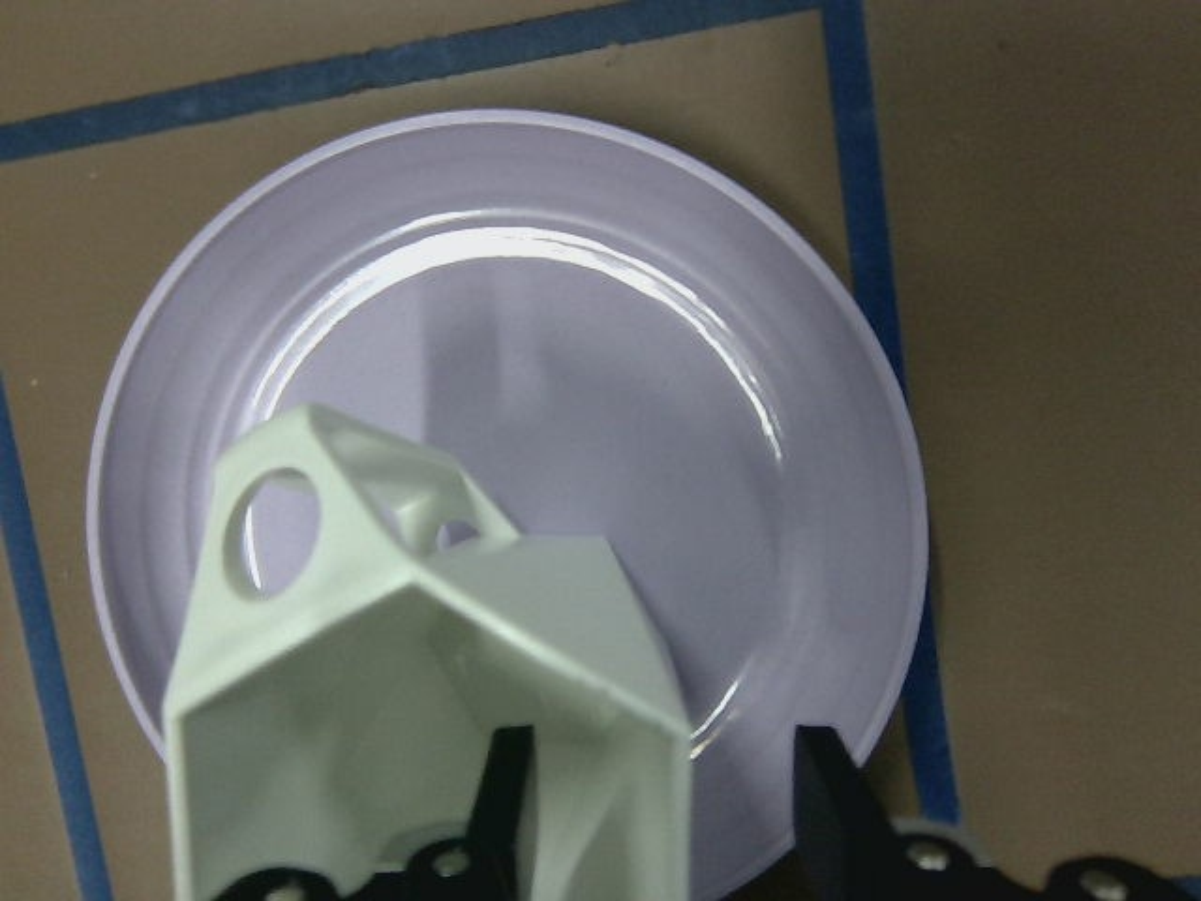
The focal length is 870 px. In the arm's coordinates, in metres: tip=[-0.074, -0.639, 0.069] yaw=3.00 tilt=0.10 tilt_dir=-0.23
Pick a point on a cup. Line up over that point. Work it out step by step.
Cup: pixel (376, 714)
Where the gripper would land: (677, 657)
Offset right in the image ~ -0.059 m
Offset up in the image ~ 0.004 m
Image right, in the arm's axes = (cos(yaw), sin(yaw)) = (cos(3.00), sin(3.00)) = (-0.990, 0.141)
Image up, in the arm's axes = (-sin(yaw), cos(yaw)) = (-0.141, -0.990)
Move = offset right * image right + offset up * image up = -0.059 * (-0.990, 0.141) + 0.004 * (-0.141, -0.990) = (0.058, -0.012) m
New position = tip + move = (-0.074, -0.639) + (0.058, -0.012) = (-0.016, -0.651) m
Length of the move = sqrt(0.058**2 + (-0.012)**2) = 0.059 m
Already lined up (within 0.02 m)? 0.059 >= 0.02, so no
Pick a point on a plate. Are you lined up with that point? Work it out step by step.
Plate: pixel (562, 282)
Where the gripper would land: (677, 657)
Offset right in the image ~ -0.029 m
Offset up in the image ~ 0.095 m
Image right, in the arm's axes = (cos(yaw), sin(yaw)) = (cos(3.00), sin(3.00)) = (-0.990, 0.141)
Image up, in the arm's axes = (-sin(yaw), cos(yaw)) = (-0.141, -0.990)
Move = offset right * image right + offset up * image up = -0.029 * (-0.990, 0.141) + 0.095 * (-0.141, -0.990) = (0.015, -0.098) m
New position = tip + move = (-0.074, -0.639) + (0.015, -0.098) = (-0.059, -0.737) m
Length of the move = sqrt(0.015**2 + (-0.098)**2) = 0.099 m
Lined up (within 0.02 m)? 0.099 >= 0.02, so no
